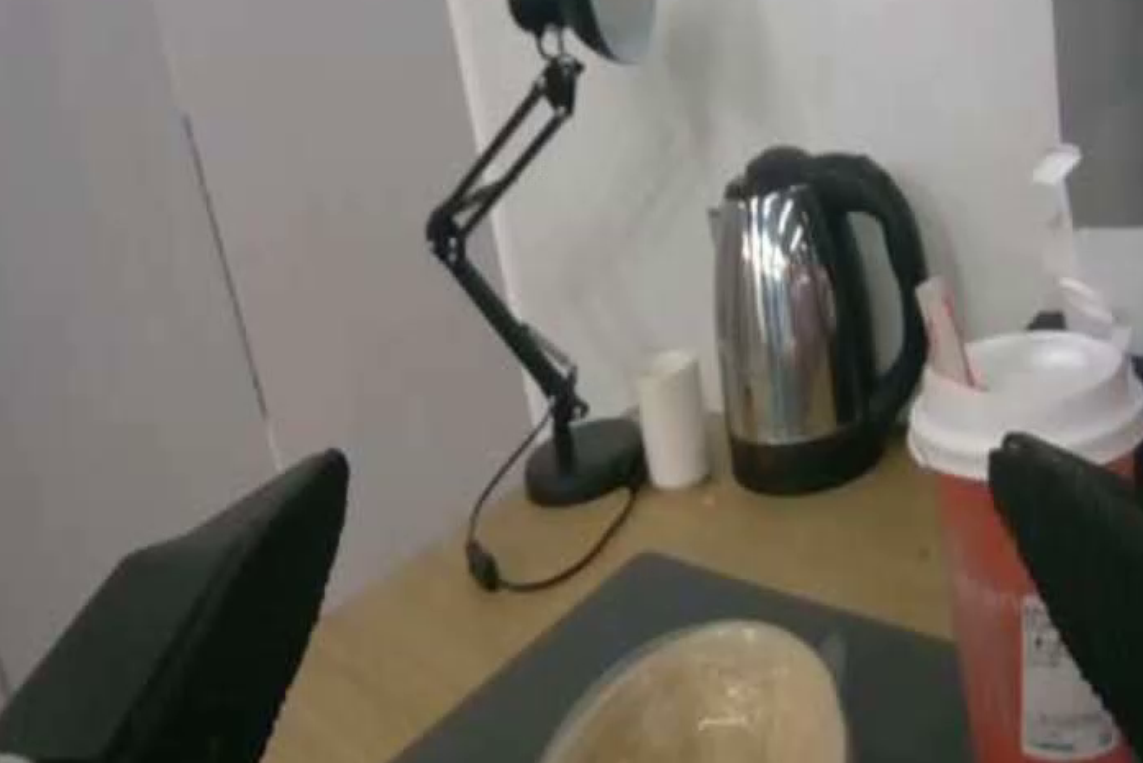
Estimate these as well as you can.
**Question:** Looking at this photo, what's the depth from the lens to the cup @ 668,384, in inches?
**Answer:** The depth is 31.6 in.

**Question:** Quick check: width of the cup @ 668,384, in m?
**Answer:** Around 0.065 m across.

